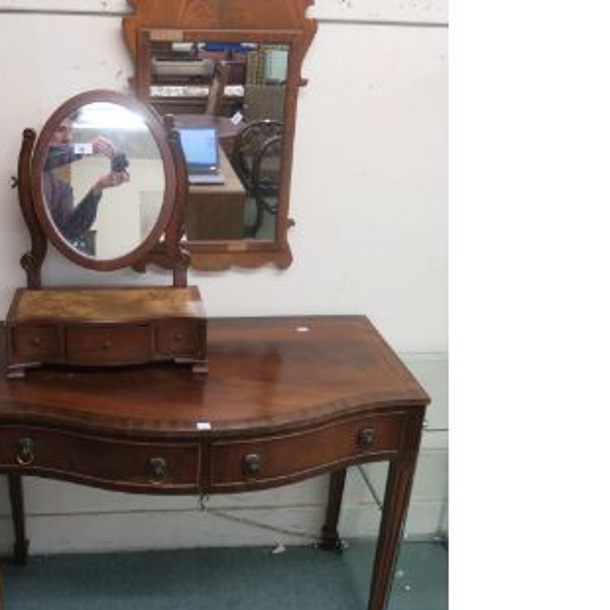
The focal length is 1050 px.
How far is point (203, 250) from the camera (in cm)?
291.0
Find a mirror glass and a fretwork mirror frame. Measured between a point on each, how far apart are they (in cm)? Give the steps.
Mirror glass: at (225, 130), depth ~ 275.6 cm
Fretwork mirror frame: at (229, 22), depth ~ 267.4 cm
Gap in the image plane ~ 26.1 cm
Depth gap = 275.6 - 267.4 = 8.2 cm
Straight-line distance = sqrt(gap in the image plane**2 + depth gap**2) = sqrt(26.1**2 + 8.2**2) = 27.4 cm
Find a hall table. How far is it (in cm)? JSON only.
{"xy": [205, 429], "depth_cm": 246.5}
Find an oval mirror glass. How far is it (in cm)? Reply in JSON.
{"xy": [103, 180], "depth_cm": 267.6}
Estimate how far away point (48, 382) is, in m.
2.598
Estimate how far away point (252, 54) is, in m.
2.705
